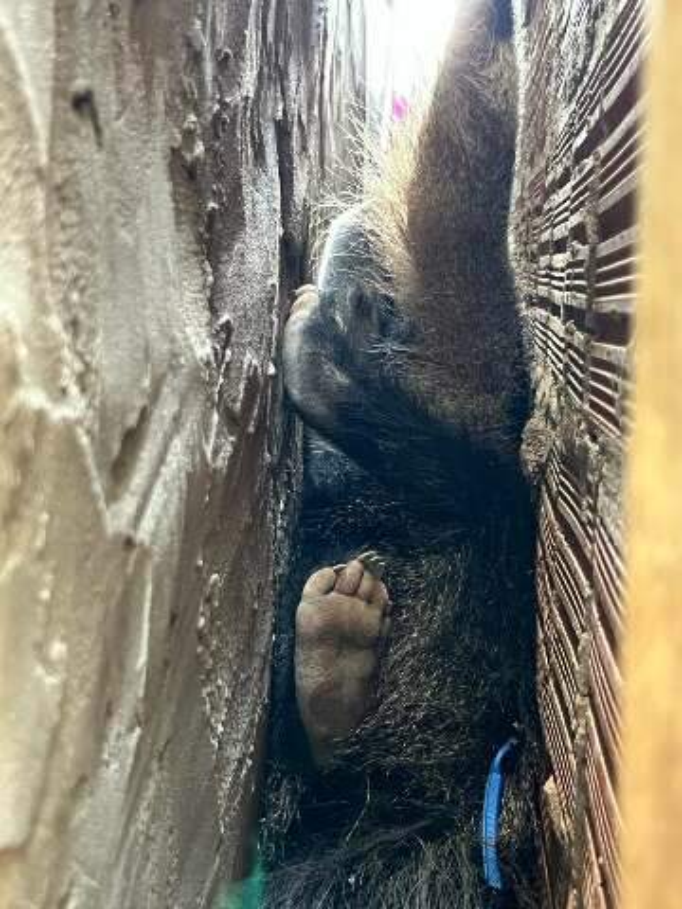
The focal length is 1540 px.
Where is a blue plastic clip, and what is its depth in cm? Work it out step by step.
Position in the image: (495, 817)
Edges: (487, 885), (504, 743)
Size in pixels = √((504 - 487)² + (885 - 743)²) = 143 px
Physical size ≈ 7.0 cm
Depth = focal length · physical size / size in pixels = 1540 · 7.0 / 143 = 75.4 cm
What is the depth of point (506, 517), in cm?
85.6
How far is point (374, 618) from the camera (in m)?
0.799
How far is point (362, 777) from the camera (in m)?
0.795
